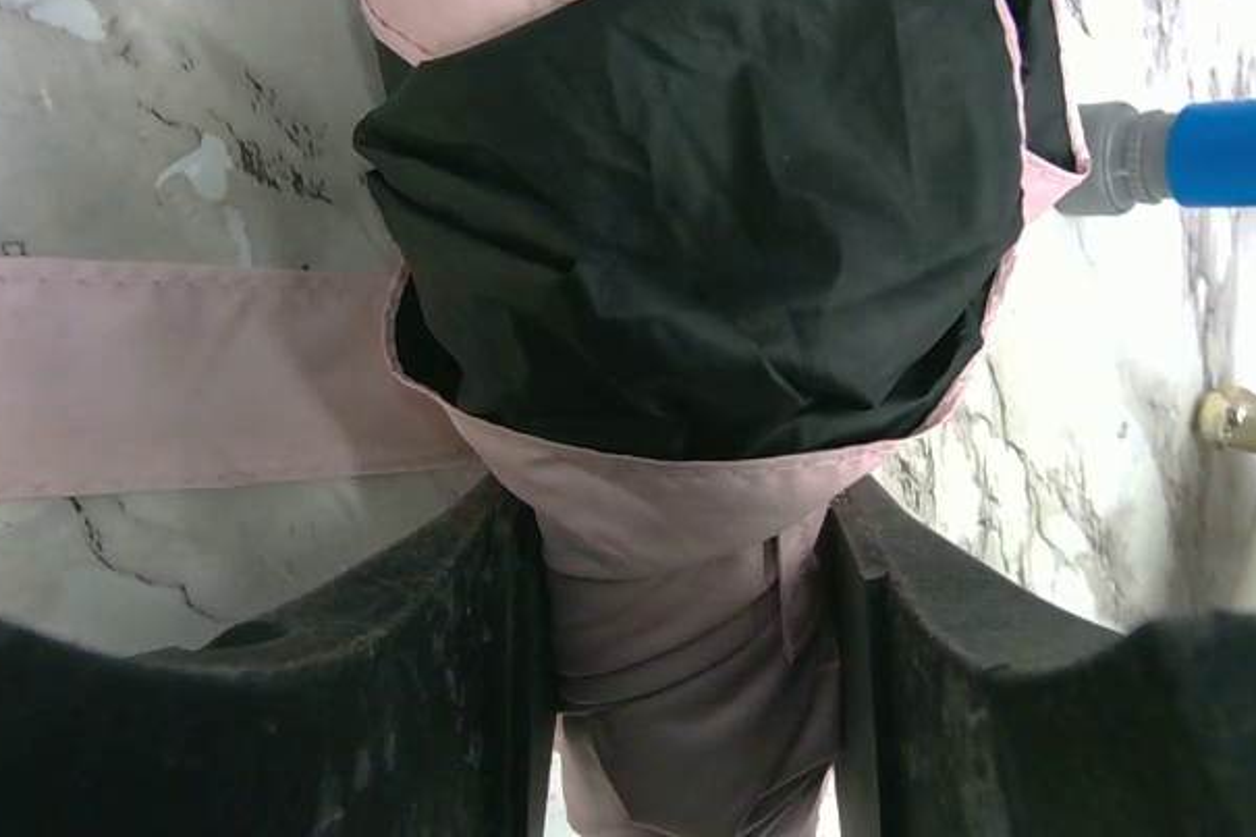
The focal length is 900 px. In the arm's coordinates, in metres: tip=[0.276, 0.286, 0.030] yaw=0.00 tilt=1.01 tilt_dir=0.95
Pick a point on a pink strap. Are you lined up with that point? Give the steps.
Pink strap: pixel (52, 379)
Going straight down, the gripper lands at: (614, 437)
Gap right in the image ≈ -0.082 m
Gap up in the image ≈ 0.020 m
Image right, in the arm's axes = (cos(yaw), sin(yaw)) = (cos(0.00), sin(0.00)) = (1.000, 0.000)
Image up, in the arm's axes = (-sin(yaw), cos(yaw)) = (0.000, 1.000)
Move = gap right × image right + gap up × image up = -0.082 × (1.000, 0.000) + 0.020 × (0.000, 1.000) = (-0.082, 0.020) m
Target = tip + move = (0.276, 0.286) + (-0.082, 0.020) = (0.194, 0.306) m
Distance to move = √((-0.082)² + 0.020²) = 0.084 m
Lined up (within 0.02 m)? 0.084 ≥ 0.02, so no
